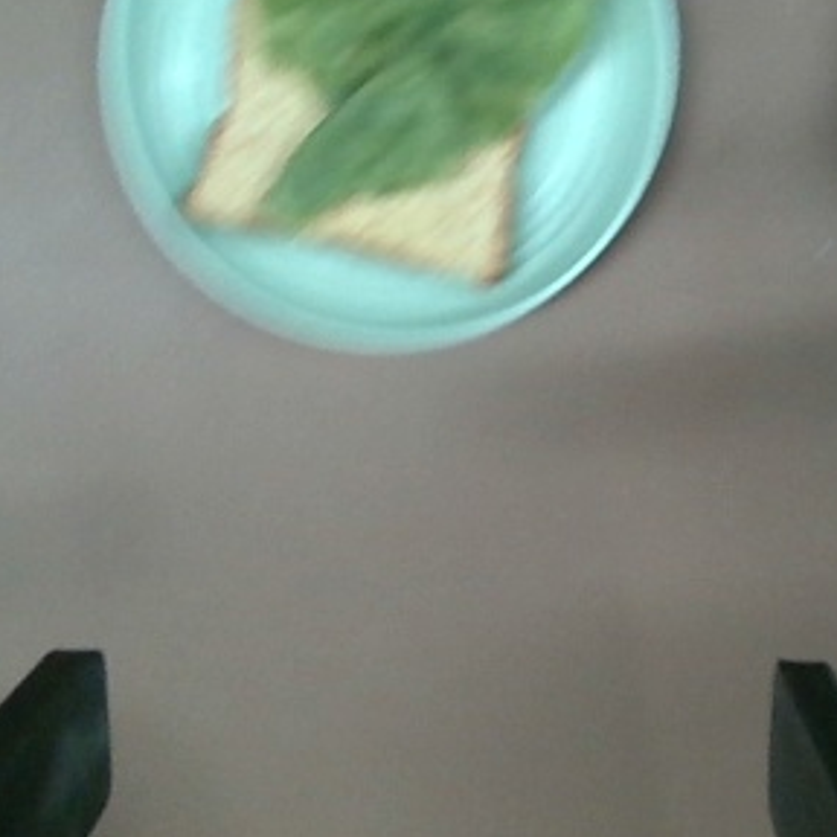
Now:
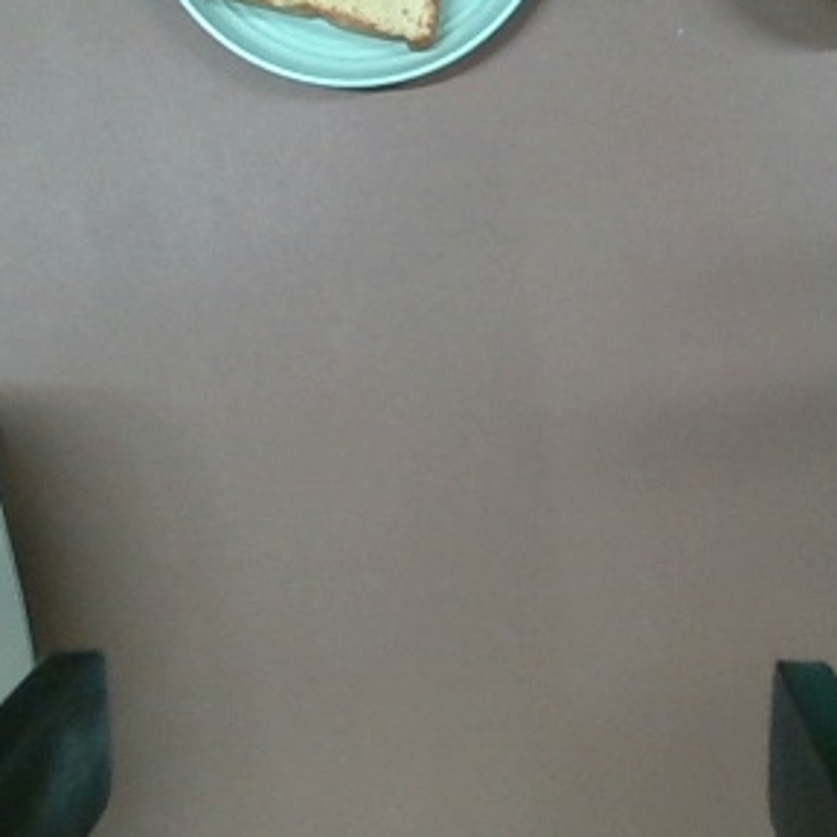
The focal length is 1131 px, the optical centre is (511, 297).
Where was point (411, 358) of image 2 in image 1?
[480, 673]
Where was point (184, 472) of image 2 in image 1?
[195, 812]
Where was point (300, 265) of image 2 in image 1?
[336, 558]
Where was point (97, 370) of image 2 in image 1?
hidden
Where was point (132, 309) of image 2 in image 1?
[124, 613]
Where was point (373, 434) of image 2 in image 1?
[433, 767]
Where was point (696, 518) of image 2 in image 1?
out of view
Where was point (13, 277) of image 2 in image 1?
out of view
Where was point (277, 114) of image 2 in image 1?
[302, 367]
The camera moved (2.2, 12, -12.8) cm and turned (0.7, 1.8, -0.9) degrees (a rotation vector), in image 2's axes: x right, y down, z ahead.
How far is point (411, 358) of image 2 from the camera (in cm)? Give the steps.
Match in image 1: (480, 673)
Lens distortion: small
Corrected for the turn = (480, 673) rotated by (-0.7, -1.8, 0.9) degrees = (438, 688)
Shift in y = 688 - 358 = 330 px
Pixels from centre = 688 - 297 = 391 px
Depth = (focal length * move down - pixels from centre * move ahead) / shift = (1131 * 12 - 391 * (-12.8)) / 330 = (13572 - (-5004.8)) / 330 = 18576.8 / 330 = 56.3 cm
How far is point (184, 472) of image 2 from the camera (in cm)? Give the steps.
Match in image 1: (195, 812)
Lens distortion: small
Corrected for the turn = (195, 812) rotated by (-0.7, -1.8, 0.9) degrees = (146, 828)
Shift in y = 828 - 472 = 356 px
Pixels from centre = 828 - 297 = 531 px
Depth = (focal length * move down - pixels from centre * move ahead) / shift = (1131 * 12 - 531 * (-12.8)) / 356 = (13572 - (-6796.8)) / 356 = 20368.8 / 356 = 57.2 cm
